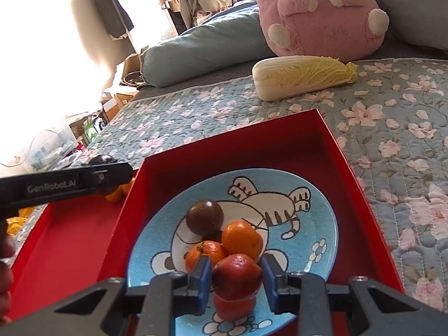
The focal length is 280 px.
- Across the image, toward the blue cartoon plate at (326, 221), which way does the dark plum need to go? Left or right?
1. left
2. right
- 2.
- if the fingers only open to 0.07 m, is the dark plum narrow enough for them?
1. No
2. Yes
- 2.
